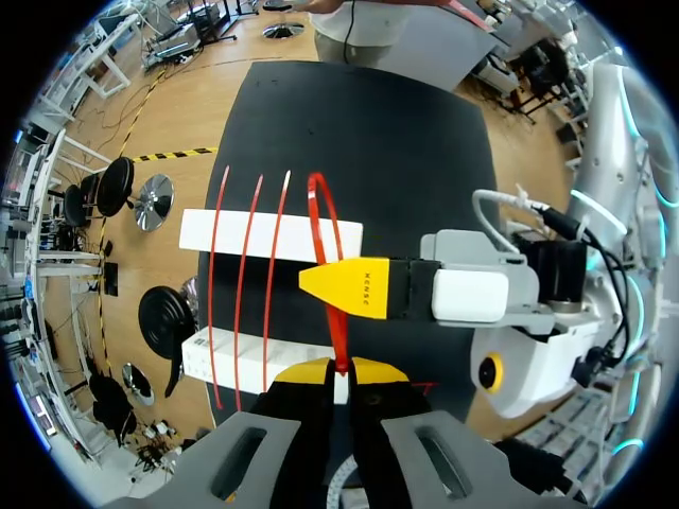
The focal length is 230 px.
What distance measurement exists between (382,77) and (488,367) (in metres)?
0.645

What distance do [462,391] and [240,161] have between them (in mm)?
768

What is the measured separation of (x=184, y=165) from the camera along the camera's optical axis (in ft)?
3.502

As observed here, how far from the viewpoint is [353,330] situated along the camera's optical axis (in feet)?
1.402

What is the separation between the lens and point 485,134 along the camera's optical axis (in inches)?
19.06

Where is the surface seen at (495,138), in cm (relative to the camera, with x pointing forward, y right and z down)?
(142.4, 133.5, -109.2)

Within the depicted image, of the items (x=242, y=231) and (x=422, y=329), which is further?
(x=422, y=329)

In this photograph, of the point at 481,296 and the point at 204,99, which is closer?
the point at 481,296

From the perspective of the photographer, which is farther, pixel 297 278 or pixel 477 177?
pixel 477 177

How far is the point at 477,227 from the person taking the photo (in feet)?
1.544

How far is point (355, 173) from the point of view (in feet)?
1.406

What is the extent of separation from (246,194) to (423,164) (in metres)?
0.383

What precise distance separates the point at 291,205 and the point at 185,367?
35.4cm

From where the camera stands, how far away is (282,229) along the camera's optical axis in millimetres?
301

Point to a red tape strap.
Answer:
[317,227]

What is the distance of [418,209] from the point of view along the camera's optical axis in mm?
447

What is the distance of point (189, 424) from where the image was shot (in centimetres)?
102.5

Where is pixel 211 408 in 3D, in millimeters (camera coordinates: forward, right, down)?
(376, -312, 345)
